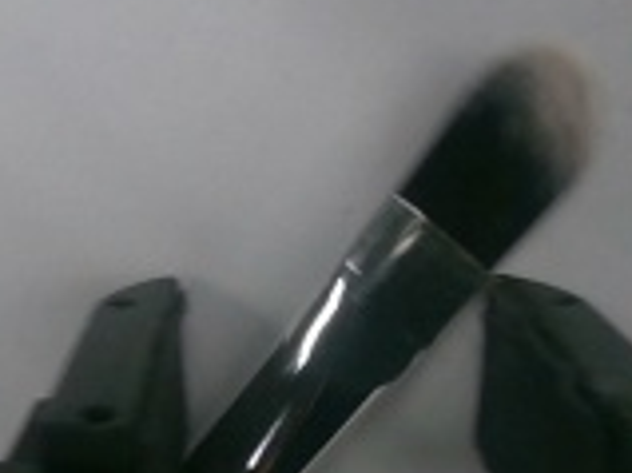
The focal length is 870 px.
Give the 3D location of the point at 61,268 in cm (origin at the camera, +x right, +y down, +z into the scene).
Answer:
(-3.1, 0.4, 10.4)

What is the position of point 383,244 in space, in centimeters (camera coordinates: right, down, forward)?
(0.8, 0.1, 10.5)

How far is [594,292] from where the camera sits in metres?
0.109

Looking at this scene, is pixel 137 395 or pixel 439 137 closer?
pixel 137 395

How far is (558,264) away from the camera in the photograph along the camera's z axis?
0.108 metres

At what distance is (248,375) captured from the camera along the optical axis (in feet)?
0.351

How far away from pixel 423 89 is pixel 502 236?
2.0 cm

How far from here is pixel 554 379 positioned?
0.077 meters

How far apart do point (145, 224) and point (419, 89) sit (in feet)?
0.121

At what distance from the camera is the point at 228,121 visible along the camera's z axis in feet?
0.342

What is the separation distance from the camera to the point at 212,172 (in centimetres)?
10.5

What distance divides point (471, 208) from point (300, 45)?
2.8 centimetres

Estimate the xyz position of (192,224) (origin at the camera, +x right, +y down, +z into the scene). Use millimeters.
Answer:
(-15, -1, 105)

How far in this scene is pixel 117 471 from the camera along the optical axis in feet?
0.217

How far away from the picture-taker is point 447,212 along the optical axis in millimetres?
106

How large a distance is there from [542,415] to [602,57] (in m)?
0.048

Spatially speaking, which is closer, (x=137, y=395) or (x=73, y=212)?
(x=137, y=395)

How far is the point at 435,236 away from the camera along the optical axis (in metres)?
0.106

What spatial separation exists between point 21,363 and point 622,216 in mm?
76
